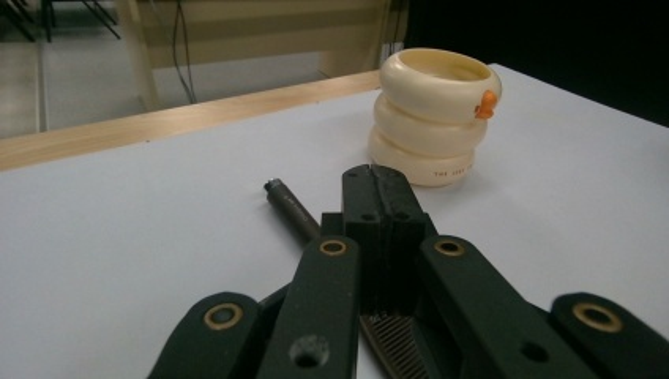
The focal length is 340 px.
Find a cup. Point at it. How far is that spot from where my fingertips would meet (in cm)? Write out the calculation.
Where the fingertips would meet: at (365, 195), depth: about 11.2 cm
Cup: at (439, 95), depth: about 25.9 cm
Ahead = object depth - fingertip depth = 25.9 - 11.2 = 14.7 cm
Right of the fingertips: about 7.0 cm
Down from the fingertips: about -7.3 cm
Distance = sqrt(ahead^2 + right^2 + down^2) = sqrt(14.7^2 + 7.0^2 + (-7.3)^2) = 17.8 cm
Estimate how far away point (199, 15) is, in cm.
132.8
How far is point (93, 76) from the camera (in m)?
2.049
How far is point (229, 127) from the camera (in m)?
0.370
